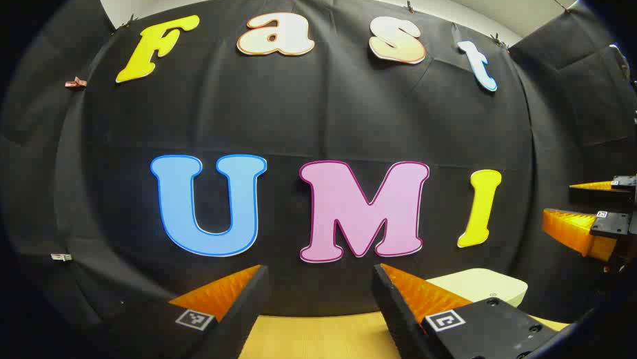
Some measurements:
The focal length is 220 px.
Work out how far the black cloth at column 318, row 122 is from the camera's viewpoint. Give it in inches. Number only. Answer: 21.4
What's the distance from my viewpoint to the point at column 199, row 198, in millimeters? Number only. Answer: 516
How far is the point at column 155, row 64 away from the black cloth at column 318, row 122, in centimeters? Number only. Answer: 62.2
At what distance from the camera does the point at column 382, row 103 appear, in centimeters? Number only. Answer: 56.2
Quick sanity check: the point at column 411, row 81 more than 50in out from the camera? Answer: Nope.
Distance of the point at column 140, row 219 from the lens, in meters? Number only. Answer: 0.501
